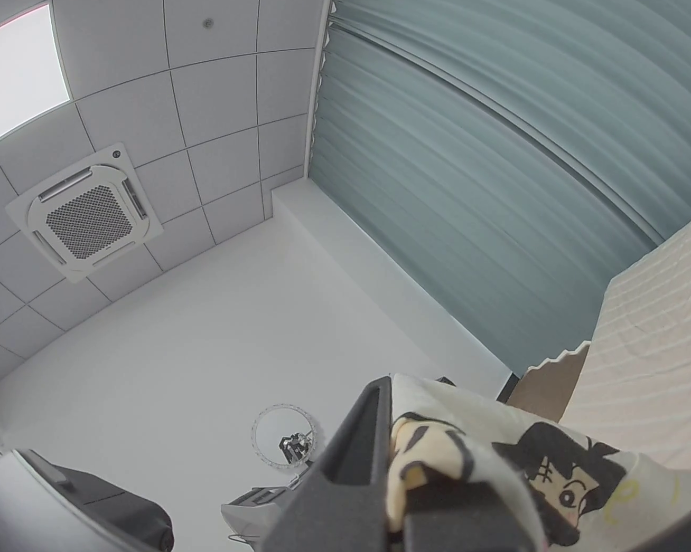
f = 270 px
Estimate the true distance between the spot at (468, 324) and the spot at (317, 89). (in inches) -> 97.0 inches.
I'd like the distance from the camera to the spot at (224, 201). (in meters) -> 2.464 meters.
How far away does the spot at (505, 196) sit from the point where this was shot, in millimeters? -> 1385 millimeters.
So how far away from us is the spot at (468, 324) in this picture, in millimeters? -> 2210 millimeters.
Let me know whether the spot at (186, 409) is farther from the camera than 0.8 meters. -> Yes.
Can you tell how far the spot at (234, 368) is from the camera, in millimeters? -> 2226 millimeters.
